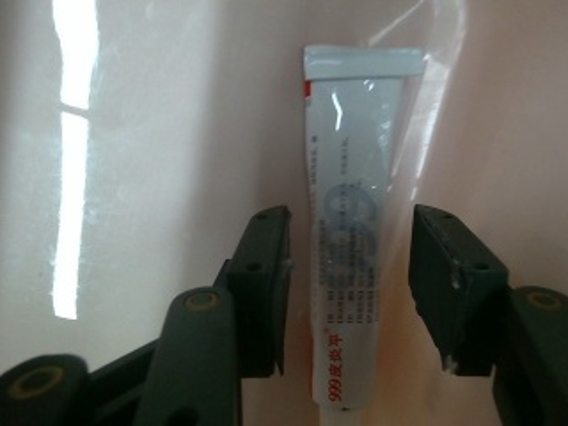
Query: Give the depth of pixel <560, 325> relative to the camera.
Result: 59mm
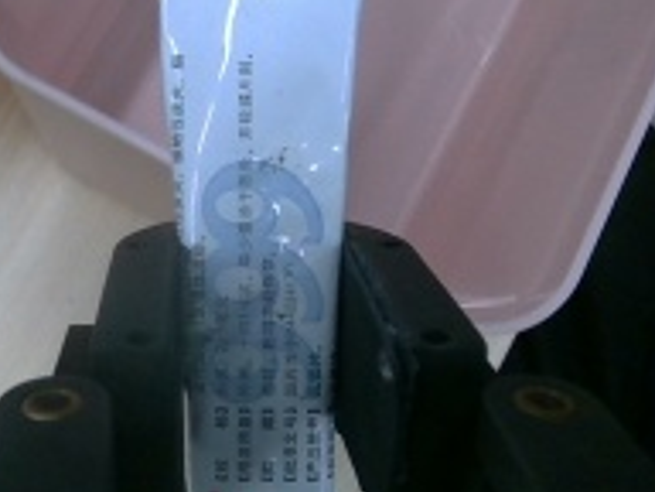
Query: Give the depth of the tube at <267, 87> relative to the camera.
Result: 90mm
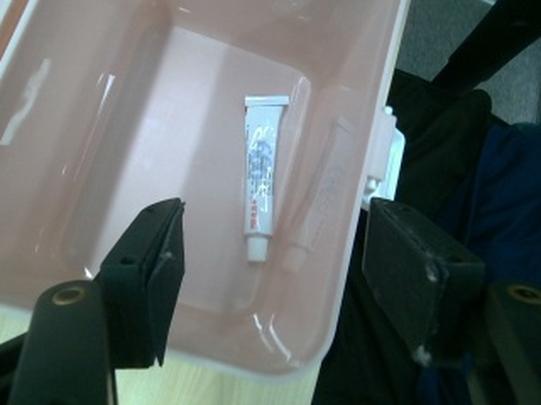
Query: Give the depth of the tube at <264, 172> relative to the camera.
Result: 276mm
